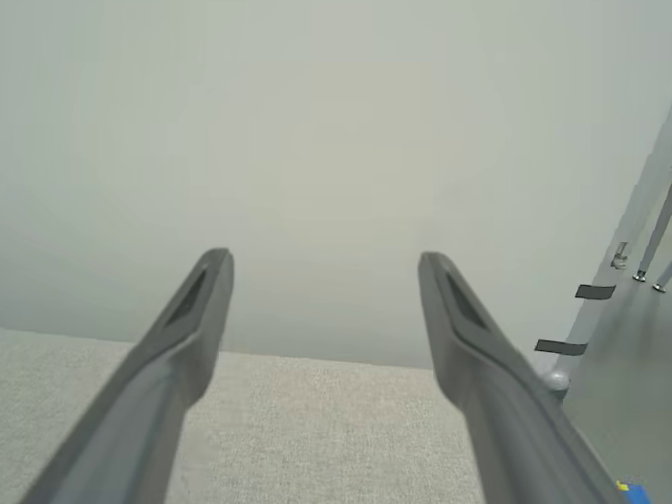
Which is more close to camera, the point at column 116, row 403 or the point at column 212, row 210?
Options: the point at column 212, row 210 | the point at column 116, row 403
the point at column 116, row 403
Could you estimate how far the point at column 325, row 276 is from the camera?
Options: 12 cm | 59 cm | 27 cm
59 cm
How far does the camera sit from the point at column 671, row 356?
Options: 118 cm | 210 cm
118 cm
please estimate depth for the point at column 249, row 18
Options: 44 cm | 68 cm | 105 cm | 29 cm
44 cm
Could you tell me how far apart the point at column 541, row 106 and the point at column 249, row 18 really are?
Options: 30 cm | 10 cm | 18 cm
30 cm
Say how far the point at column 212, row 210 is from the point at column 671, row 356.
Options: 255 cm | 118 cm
118 cm
